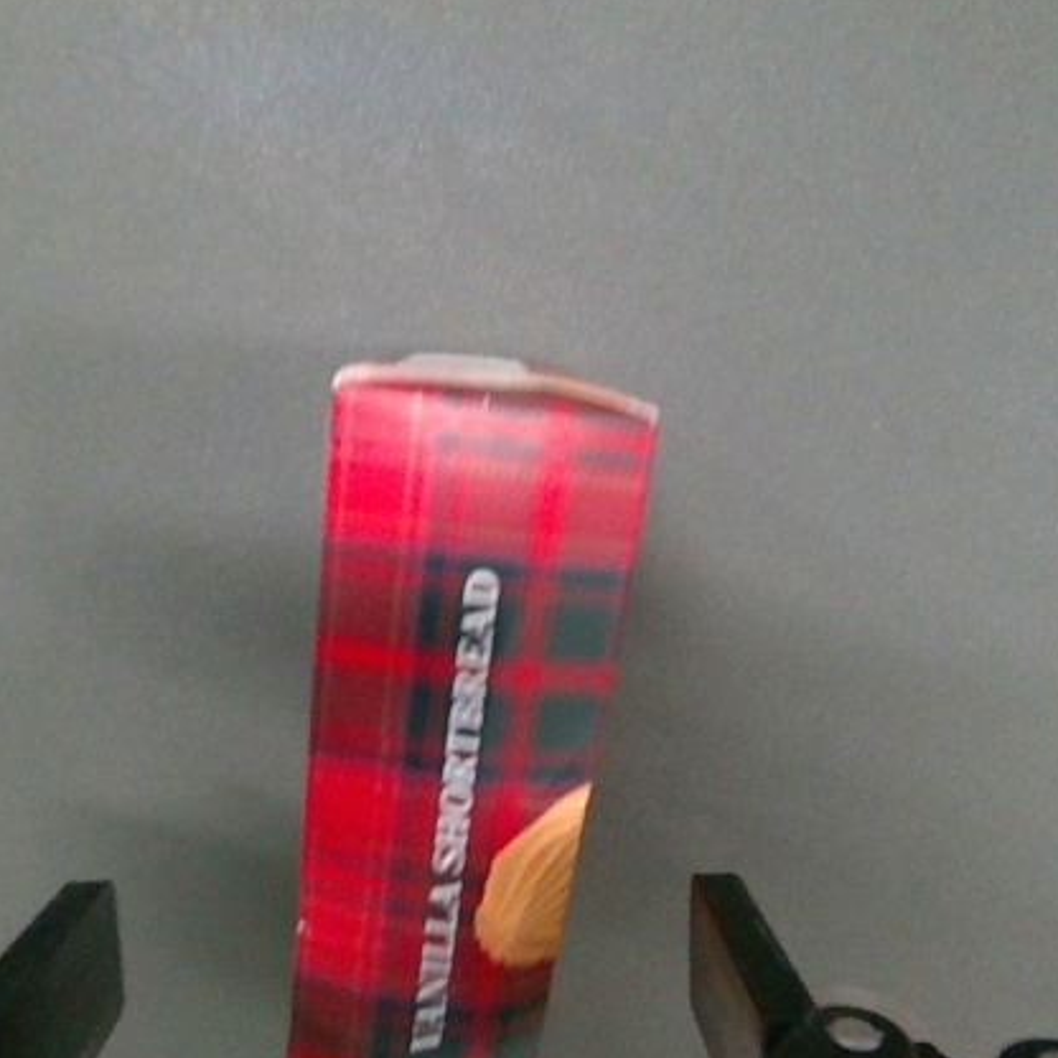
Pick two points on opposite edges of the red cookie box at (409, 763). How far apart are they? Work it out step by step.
Physical size ≈ 3.9 cm
Opposite edges: (310, 756), (591, 777)
Size in pixels = √((591 - 310)² + (777 - 756)²) = 282 px
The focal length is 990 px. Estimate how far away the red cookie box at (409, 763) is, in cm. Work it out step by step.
Distance = focal length × physical size / size in pixels = 990 × 3.9 / 282 = 13.7 cm
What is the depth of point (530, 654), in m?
0.130
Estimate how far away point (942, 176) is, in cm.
20.9
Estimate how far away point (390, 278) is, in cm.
21.1
